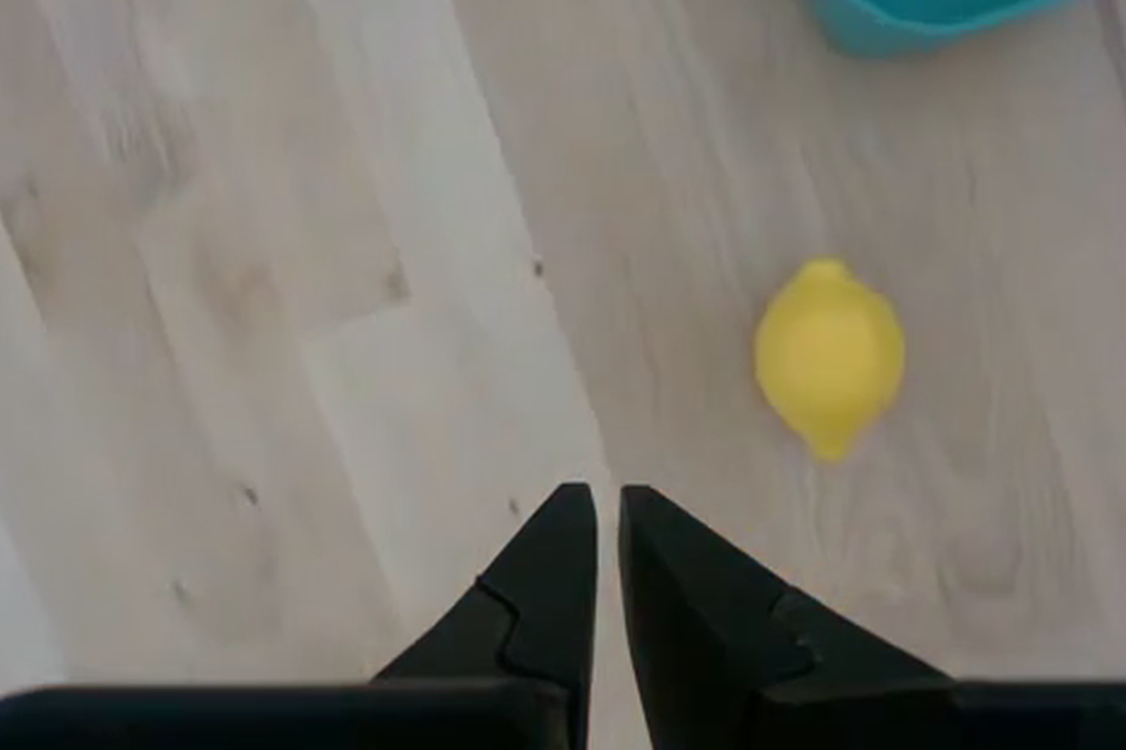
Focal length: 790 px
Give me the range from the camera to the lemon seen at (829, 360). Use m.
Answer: Approximately 0.223m.
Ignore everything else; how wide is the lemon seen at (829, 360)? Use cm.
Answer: Approximately 4.6cm.
